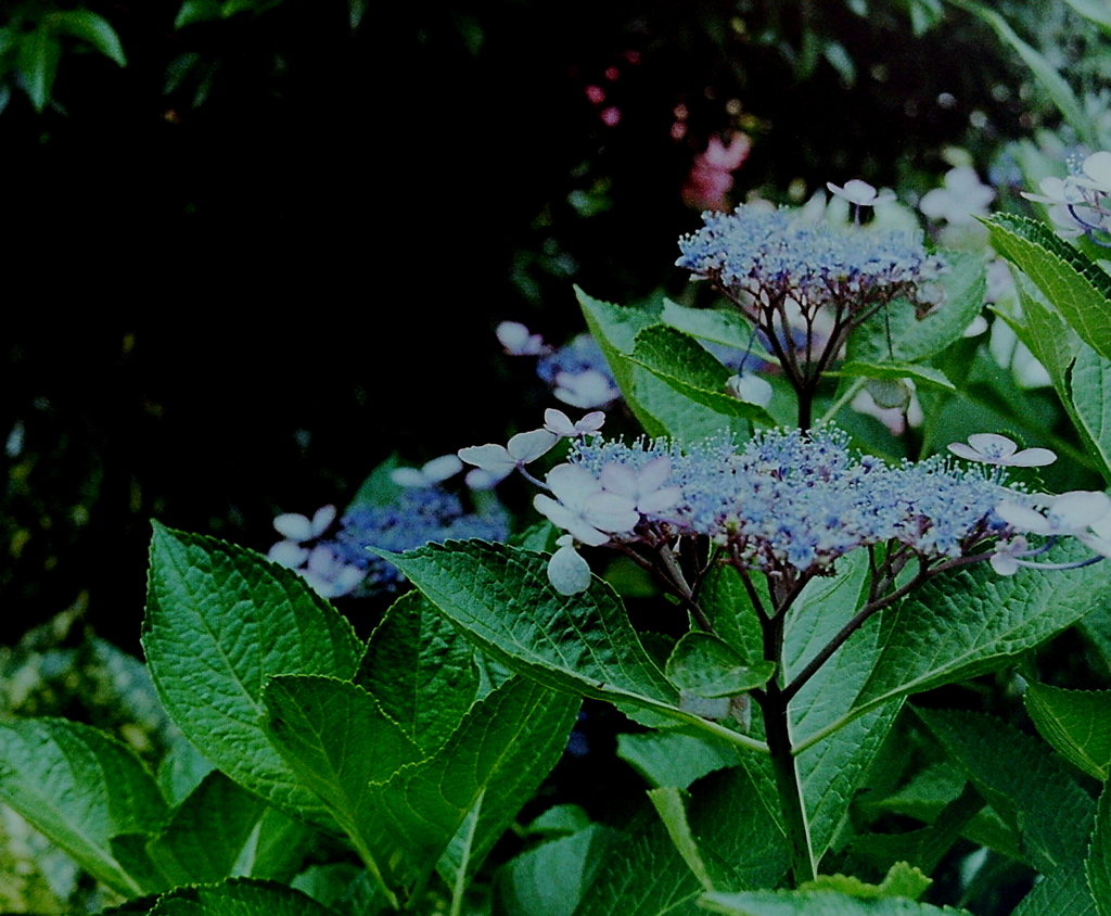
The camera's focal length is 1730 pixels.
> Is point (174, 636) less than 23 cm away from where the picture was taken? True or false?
False.
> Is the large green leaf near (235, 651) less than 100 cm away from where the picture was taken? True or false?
True.
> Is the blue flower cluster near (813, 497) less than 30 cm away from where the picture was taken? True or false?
False.
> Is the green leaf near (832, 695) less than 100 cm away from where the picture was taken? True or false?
True.
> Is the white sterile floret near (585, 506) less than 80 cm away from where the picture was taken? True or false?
True.
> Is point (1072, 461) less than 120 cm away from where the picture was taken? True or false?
True.
